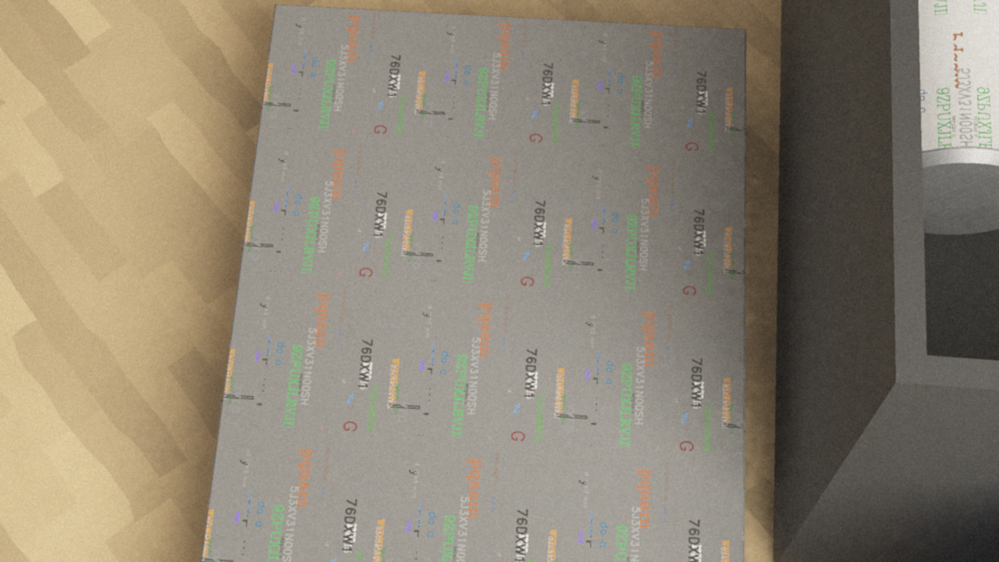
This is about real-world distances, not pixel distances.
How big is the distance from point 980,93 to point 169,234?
339mm

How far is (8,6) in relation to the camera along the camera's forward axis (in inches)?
29.64

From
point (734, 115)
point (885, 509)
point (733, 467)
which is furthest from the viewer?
point (734, 115)

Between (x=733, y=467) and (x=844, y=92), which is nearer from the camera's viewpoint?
(x=844, y=92)

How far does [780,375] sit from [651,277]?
2.95 inches

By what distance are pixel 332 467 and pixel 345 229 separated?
97 millimetres

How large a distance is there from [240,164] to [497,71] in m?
0.126

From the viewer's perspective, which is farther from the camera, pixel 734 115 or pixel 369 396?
pixel 734 115

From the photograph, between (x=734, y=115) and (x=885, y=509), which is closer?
(x=885, y=509)

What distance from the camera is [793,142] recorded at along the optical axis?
0.681 meters

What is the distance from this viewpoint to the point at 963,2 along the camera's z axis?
0.664 m

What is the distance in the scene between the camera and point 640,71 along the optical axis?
2.214ft

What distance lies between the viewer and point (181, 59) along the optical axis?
74.2 cm

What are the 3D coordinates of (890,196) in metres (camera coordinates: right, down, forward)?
(0.112, -0.024, 0.475)

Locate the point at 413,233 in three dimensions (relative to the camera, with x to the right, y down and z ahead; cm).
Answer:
(-3.4, -1.8, 64.6)

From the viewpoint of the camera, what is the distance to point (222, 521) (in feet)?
1.973

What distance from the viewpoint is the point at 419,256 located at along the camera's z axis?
64.2 cm

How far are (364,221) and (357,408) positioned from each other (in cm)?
7.7

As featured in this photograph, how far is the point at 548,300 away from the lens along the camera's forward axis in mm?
635

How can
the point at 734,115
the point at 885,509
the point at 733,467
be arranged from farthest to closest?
the point at 734,115 > the point at 733,467 > the point at 885,509

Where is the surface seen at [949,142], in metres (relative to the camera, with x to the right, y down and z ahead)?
(0.174, -0.054, 0.641)

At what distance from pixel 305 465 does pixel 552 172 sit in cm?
15.2

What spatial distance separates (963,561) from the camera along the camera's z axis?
61.7 cm
